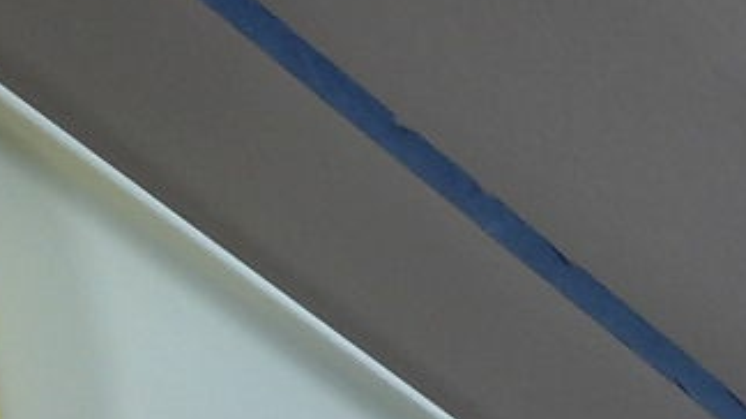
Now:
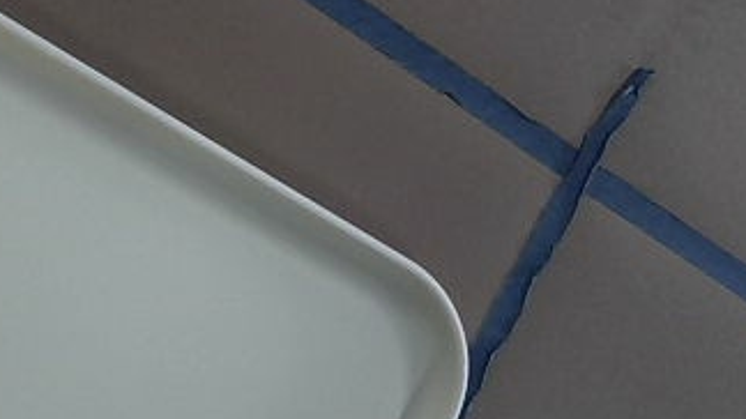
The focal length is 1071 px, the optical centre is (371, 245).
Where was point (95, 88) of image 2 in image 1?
[366, 367]
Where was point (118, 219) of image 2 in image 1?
out of view
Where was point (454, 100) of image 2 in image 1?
[682, 389]
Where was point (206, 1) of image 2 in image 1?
[468, 286]
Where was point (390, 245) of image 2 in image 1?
out of view
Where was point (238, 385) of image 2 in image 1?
out of view
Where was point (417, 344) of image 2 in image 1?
out of view
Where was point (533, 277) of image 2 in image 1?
out of view
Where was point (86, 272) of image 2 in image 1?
out of view
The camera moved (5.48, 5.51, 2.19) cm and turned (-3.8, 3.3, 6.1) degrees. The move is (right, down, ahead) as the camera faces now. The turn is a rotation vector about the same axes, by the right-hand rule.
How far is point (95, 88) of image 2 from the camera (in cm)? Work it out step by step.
In image 1: (366, 367)
Lens distortion: small
Without the rotation = (366, 367) rotated by (3.8, -3.3, -6.1) degrees = (314, 299)
Parallax in x = 314 - 95 = 219 px
Pixels from centre = 314 - 371 = -57 px
Depth = (focal length * move right - pixels from centre * move ahead) / parallax = (1071 * 5.48 - (-57) * 2.19) / 219 = (5869.08 - (-124.83)) / 219 = 5993.91 / 219 = 27.4 cm
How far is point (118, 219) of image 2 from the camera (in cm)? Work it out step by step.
In image 1: out of view, so can't triangulate
Depth by eye ≈ 28.3 cm
